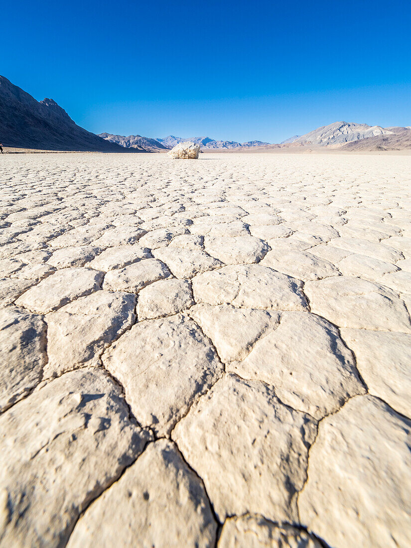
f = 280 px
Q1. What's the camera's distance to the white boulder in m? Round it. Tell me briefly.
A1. 2.9 meters, roughly.

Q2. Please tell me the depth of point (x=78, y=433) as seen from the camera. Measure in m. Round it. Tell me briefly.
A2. Approximately 1.6 meters.

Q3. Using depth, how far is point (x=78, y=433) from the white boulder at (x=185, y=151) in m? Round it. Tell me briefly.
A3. Close to 2.6 meters.

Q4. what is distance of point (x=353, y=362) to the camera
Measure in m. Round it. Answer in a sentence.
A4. I'd estimate 1.6 meters.

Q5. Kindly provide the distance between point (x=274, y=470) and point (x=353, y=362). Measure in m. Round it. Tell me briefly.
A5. Roughly 0.8 meters.

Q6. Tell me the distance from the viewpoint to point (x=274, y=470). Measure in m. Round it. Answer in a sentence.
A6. I'd estimate 1.6 meters.

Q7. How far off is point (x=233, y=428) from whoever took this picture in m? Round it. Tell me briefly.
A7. Estimated at 1.6 meters.

